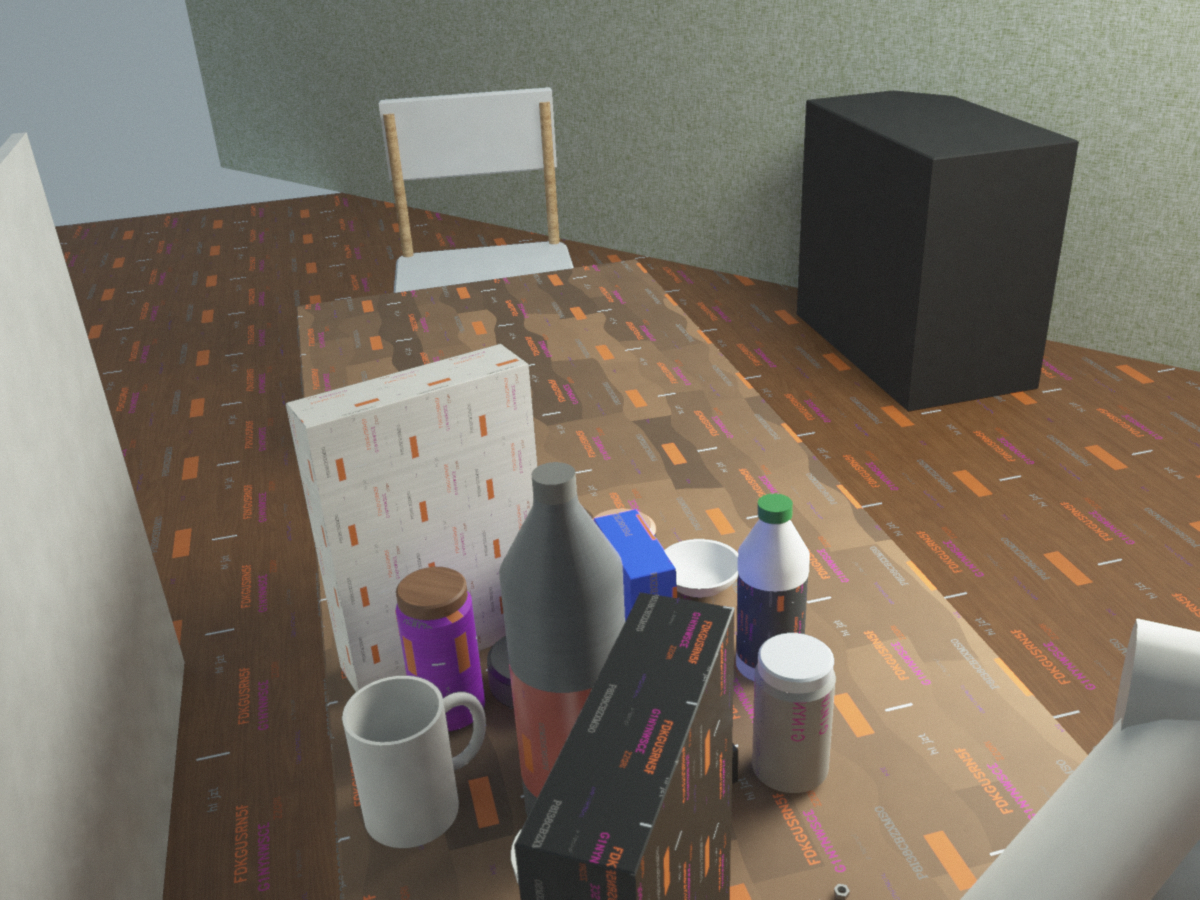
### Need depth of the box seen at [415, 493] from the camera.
About 95.8 cm

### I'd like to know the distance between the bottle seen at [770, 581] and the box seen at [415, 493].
About 31.7 cm

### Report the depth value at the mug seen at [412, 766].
About 82.9 cm

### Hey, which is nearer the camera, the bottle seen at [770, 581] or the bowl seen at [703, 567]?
The bottle

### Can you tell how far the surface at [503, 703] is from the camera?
About 99.7 cm

